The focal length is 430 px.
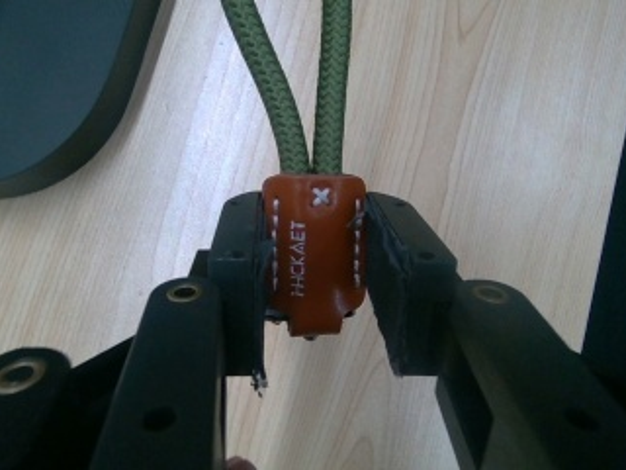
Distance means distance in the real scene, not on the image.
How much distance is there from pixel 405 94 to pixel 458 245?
8.7 centimetres

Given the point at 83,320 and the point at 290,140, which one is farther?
the point at 83,320

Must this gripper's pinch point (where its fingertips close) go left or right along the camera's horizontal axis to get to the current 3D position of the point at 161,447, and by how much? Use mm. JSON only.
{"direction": "left", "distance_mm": 20}

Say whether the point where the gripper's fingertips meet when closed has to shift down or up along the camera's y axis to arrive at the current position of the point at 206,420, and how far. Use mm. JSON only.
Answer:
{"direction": "down", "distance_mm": 20}

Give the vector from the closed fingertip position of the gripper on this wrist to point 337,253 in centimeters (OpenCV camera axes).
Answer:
(0.2, 0.2, -1.4)

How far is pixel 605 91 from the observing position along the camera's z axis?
0.245m

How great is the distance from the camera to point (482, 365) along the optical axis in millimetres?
64

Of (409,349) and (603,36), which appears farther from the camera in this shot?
(603,36)

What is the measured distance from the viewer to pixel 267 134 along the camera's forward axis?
226 millimetres

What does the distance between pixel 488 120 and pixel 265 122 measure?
0.401 feet

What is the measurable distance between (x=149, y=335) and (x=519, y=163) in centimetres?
22.8

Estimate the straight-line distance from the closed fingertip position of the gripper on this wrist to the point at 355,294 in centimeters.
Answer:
1.8

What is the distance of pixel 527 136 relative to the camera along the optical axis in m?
0.239

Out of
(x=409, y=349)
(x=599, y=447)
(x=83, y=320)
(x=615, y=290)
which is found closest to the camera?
(x=599, y=447)

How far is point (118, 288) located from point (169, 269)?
1.10 inches

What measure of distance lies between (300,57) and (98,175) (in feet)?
0.411

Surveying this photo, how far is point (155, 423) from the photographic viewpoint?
0.170ft

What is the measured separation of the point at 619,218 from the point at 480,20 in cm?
13.7

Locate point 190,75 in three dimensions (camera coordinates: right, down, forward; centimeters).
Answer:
(-6.6, -8.6, 22.6)

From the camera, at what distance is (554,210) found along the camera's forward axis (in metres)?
0.237

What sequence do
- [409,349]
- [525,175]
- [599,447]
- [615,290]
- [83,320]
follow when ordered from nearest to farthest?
[599,447] → [409,349] → [83,320] → [525,175] → [615,290]

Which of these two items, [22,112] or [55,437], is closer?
[55,437]

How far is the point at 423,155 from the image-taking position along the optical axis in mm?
233

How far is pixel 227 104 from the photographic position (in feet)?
0.742

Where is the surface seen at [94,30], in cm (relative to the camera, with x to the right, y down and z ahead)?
(-11.9, -11.1, 22.3)

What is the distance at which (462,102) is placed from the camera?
9.36 inches

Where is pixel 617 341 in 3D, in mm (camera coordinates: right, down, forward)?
(179, 63, 260)
